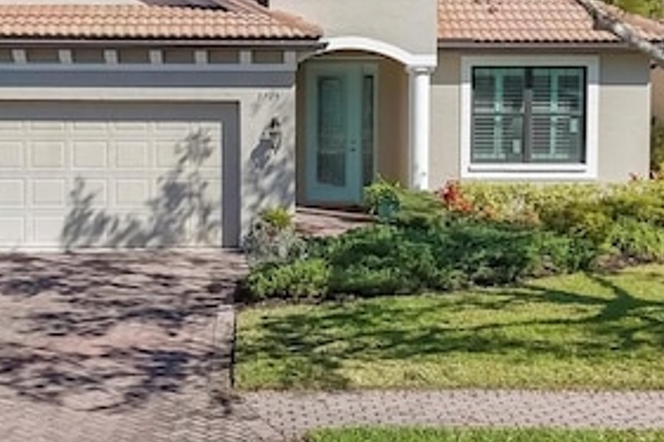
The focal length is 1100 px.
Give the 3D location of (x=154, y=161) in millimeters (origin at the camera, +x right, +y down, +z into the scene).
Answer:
(-2535, -845, 15598)

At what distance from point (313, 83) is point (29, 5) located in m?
5.74

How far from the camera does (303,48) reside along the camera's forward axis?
1532 centimetres

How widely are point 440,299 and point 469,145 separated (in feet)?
25.0

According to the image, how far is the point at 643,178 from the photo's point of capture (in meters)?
19.5

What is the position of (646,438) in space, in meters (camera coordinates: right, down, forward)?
(2.10, 1.45, 7.64)

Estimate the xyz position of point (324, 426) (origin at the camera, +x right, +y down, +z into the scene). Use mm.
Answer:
(-57, 1472, 8047)

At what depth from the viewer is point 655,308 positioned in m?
11.9

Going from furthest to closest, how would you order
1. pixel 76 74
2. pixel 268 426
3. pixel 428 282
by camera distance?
pixel 76 74, pixel 428 282, pixel 268 426

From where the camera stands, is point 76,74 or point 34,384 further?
point 76,74

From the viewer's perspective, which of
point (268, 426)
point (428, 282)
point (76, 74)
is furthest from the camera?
point (76, 74)

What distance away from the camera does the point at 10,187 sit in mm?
15509

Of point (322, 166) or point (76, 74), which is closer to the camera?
point (76, 74)

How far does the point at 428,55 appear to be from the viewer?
1836 centimetres

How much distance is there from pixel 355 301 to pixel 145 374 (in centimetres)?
322

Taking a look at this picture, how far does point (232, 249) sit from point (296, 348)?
5751 millimetres

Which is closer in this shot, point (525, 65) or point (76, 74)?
point (76, 74)

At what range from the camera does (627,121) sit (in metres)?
19.6

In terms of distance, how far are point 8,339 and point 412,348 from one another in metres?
3.95

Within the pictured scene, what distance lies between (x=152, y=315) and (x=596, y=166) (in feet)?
34.1

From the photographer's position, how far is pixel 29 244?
15.6 m

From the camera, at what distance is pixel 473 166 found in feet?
64.0

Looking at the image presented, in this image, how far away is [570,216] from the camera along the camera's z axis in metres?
15.9
